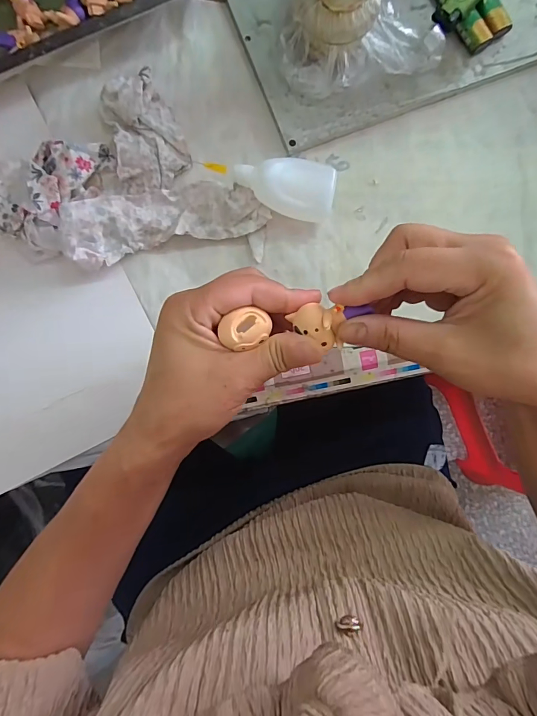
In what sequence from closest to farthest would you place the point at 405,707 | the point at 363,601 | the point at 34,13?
the point at 405,707 < the point at 363,601 < the point at 34,13

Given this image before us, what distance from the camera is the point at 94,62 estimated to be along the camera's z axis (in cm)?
31.2

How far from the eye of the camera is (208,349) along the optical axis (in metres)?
0.219

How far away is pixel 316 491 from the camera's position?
1.238 feet

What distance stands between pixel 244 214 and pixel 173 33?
0.172 m

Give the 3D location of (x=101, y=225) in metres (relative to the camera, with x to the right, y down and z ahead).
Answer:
(-0.126, -0.101, 0.294)

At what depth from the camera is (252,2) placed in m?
0.309

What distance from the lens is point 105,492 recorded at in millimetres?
239

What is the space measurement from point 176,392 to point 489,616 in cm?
21.1

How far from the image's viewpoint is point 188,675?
209 millimetres

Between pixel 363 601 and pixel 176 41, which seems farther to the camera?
pixel 176 41

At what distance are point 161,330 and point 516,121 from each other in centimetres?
35.0

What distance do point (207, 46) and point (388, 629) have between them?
0.442 metres

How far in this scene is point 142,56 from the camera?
1.028 feet

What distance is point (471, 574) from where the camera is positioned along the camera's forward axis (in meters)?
0.280

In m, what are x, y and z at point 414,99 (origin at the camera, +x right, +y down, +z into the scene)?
(0.124, -0.220, 0.313)

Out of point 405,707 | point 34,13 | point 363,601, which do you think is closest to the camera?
point 405,707

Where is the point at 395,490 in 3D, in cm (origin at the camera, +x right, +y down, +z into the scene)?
(12.3, 12.6, 39.2)

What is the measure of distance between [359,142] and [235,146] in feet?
0.349

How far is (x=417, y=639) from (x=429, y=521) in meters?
0.110

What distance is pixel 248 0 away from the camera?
0.308m

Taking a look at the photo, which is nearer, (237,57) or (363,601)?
(363,601)
